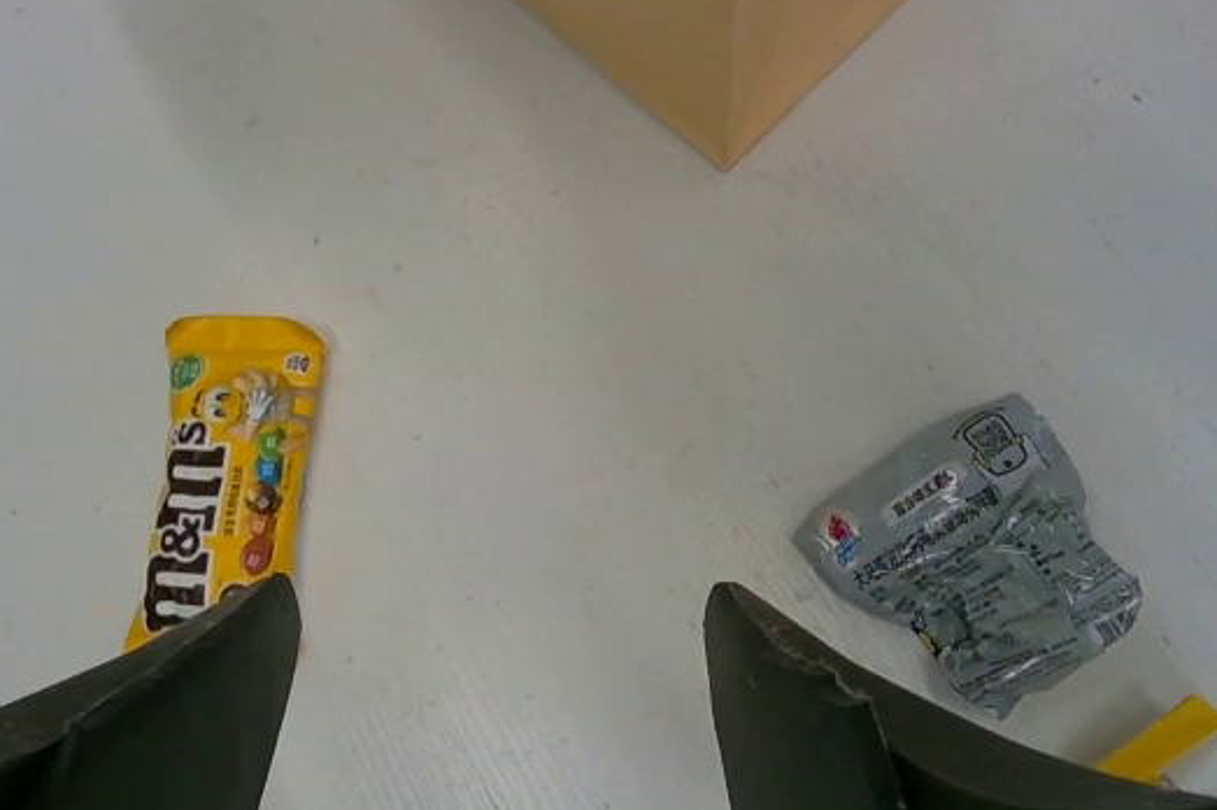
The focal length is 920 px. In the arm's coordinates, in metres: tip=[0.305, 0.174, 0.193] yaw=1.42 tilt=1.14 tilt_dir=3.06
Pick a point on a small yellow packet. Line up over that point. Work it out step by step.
Small yellow packet: at (1192, 750)
Where the gripper would land: (595, 670)
Gap right in the picture ≈ 0.173 m
Gap up in the picture ≈ -0.026 m
Picture right, in the arm's axes = (cos(yaw), sin(yaw)) = (cos(1.42), sin(1.42)) = (0.150, 0.989)
Picture up, in the arm's axes = (-sin(yaw), cos(yaw)) = (-0.989, 0.150)
Move = gap right × picture right + gap up × picture up = 0.173 × (0.150, 0.989) + (-0.026) × (-0.989, 0.150) = (0.052, 0.167) m
Goal = tip + move = (0.305, 0.174) + (0.052, 0.167) = (0.357, 0.341) m
Length of the move = √(0.052² + 0.167²) = 0.175 m
Lined up before the move (within 0.02 m)? 0.175 ≥ 0.02, so no
